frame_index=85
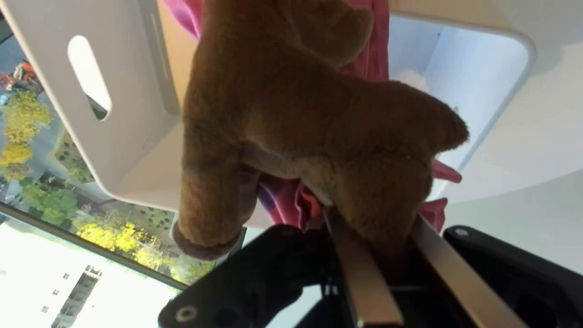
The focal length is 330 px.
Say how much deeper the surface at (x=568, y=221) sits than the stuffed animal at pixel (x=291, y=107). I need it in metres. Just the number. 0.463
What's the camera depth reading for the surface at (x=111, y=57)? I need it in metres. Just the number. 0.371
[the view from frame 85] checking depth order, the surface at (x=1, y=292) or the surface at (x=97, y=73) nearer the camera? surface at (x=97, y=73)
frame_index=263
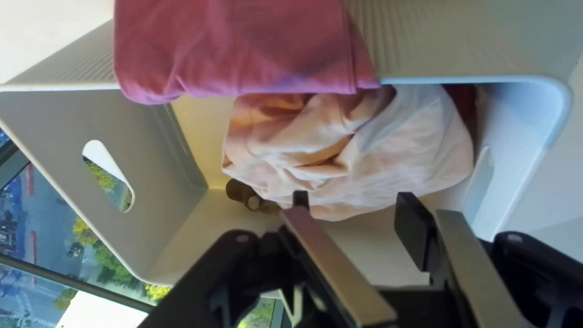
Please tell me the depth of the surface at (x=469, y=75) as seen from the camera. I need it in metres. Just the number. 0.170
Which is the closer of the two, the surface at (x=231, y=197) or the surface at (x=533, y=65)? surface at (x=533, y=65)
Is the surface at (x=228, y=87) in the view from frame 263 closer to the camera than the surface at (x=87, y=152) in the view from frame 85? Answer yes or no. yes
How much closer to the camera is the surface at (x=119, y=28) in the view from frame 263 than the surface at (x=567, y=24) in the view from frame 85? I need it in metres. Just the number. 0.135
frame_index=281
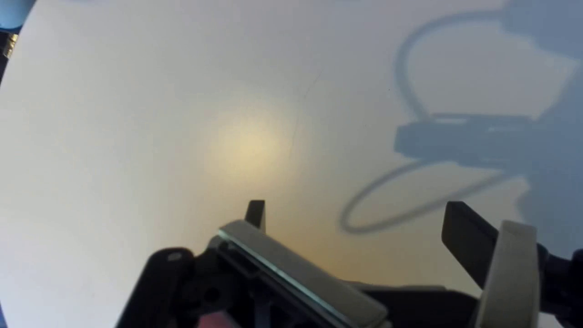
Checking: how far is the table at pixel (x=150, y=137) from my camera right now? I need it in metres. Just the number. 0.365
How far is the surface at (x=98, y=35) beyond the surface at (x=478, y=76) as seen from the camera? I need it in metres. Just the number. 0.071
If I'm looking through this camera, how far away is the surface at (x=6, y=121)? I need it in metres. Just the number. 0.405
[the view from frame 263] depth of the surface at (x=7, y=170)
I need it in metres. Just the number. 1.486
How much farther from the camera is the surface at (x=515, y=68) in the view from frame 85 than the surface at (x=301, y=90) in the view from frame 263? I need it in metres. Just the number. 0.038
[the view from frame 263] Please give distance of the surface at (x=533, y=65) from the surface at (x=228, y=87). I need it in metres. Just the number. 0.162
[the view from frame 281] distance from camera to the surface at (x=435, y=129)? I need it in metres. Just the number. 0.301
